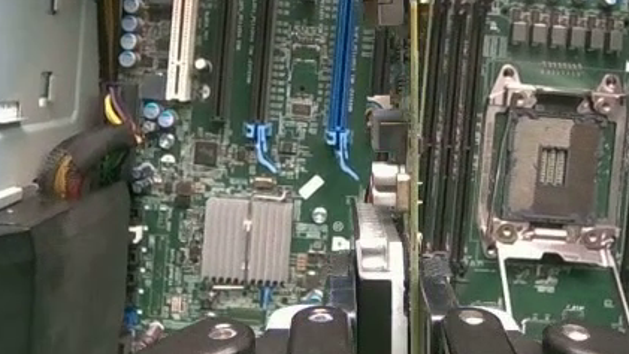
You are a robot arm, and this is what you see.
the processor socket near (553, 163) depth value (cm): 31
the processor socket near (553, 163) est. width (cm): 7
